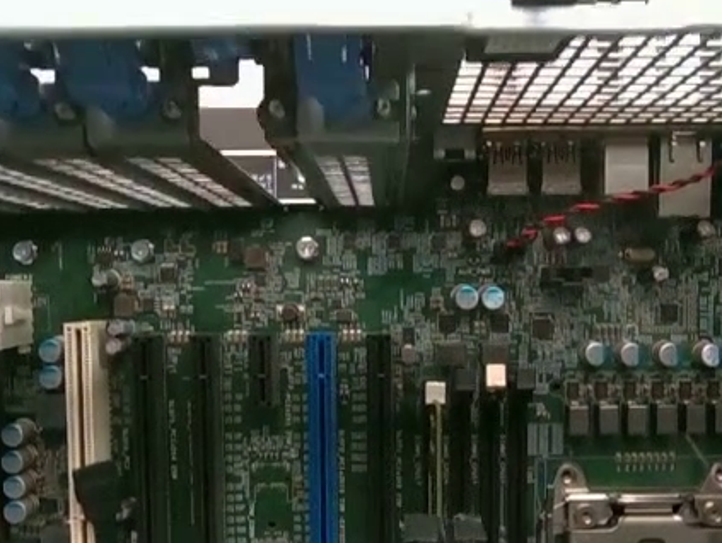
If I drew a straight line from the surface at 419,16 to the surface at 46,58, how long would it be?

roughly 7.4 cm

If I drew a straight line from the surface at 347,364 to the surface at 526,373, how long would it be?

roughly 6.4 cm

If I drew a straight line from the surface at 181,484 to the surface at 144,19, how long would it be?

roughly 19.0 cm

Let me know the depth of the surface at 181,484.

roughly 24.3 cm

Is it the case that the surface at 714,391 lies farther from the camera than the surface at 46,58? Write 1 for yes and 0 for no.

1

